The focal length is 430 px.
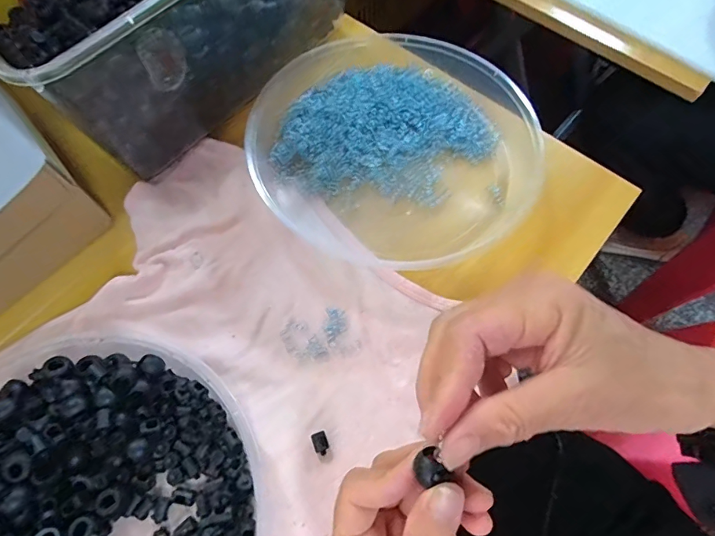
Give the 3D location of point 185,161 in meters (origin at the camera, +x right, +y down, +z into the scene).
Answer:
(-0.151, -0.094, 0.380)

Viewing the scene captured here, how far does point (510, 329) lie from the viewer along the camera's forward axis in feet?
0.58

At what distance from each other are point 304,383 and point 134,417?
4.42 inches

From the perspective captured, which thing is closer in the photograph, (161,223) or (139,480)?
(139,480)

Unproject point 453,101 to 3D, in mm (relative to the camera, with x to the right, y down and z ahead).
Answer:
(87, -152, 394)

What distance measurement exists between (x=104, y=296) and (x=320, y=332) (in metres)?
0.17

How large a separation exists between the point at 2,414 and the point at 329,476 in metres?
0.21

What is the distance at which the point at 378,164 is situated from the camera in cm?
36.9

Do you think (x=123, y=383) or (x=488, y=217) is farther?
(x=488, y=217)

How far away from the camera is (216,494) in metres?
0.27

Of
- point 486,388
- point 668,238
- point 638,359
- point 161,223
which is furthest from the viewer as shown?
point 668,238

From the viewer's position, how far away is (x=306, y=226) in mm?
350

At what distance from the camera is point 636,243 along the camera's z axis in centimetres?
85.4

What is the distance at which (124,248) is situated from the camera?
14.89 inches

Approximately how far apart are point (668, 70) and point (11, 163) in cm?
62.2

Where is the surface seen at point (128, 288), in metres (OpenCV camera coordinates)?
(-0.176, 0.016, 0.332)

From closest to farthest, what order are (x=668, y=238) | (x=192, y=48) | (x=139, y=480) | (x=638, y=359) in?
(x=638, y=359) < (x=139, y=480) < (x=192, y=48) < (x=668, y=238)

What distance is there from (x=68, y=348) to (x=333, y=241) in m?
0.21

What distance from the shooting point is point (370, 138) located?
374 millimetres

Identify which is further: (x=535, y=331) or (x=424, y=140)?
(x=424, y=140)

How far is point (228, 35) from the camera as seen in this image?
0.33m

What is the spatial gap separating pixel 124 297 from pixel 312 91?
23.7cm

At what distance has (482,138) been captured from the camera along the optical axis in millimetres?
384
